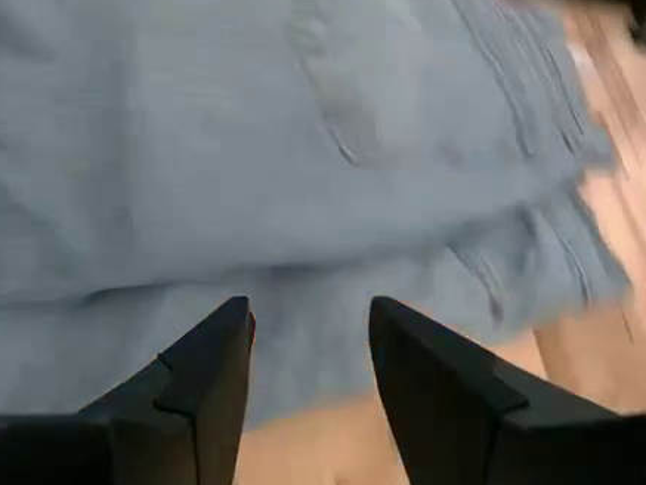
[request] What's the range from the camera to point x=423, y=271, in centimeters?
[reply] roughly 25.8 centimeters
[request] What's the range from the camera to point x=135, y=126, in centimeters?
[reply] roughly 18.8 centimeters
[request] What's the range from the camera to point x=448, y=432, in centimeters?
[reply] roughly 7.3 centimeters
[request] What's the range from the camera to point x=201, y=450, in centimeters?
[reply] roughly 5.9 centimeters
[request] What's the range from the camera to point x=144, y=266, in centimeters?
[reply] roughly 18.3 centimeters
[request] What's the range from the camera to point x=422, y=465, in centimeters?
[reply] roughly 8.3 centimeters
